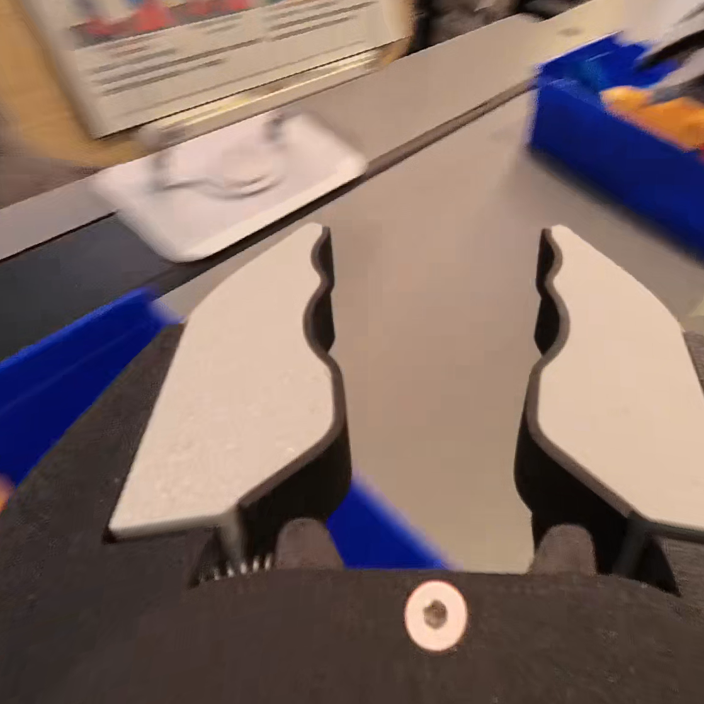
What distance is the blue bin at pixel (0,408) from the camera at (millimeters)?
I'd estimate 315 millimeters.
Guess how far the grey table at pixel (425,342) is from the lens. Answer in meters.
0.428 meters, roughly.
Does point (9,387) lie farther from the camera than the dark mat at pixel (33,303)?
No.
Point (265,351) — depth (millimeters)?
It's 91 millimeters away.
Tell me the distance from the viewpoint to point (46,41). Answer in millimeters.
Its depth is about 304 millimeters.
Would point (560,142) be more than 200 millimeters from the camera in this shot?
Yes.
